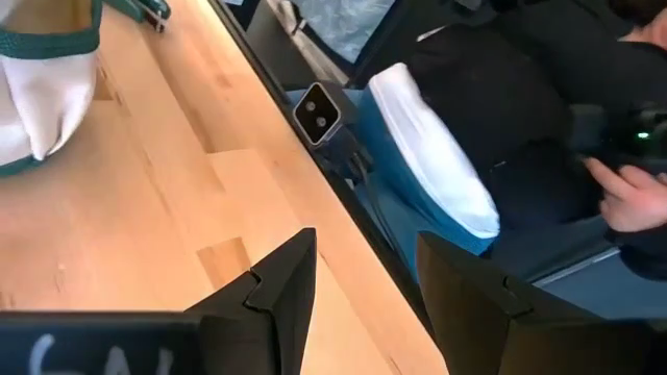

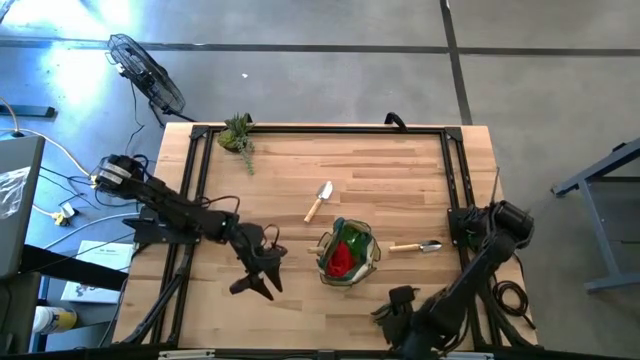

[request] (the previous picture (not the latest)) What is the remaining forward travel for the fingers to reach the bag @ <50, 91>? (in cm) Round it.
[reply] Roughly 5 cm
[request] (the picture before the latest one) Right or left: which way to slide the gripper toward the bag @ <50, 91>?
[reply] Left
